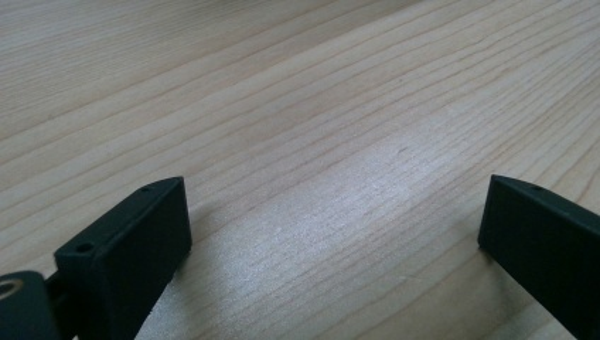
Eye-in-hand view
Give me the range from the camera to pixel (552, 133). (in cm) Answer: 11.0 centimetres.
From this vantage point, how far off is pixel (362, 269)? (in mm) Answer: 90 millimetres.
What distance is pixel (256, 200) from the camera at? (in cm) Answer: 10.0 centimetres.
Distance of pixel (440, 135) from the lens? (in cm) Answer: 11.0 centimetres.
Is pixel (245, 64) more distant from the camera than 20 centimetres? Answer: No.
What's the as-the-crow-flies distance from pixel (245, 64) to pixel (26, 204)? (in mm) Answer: 91 millimetres.
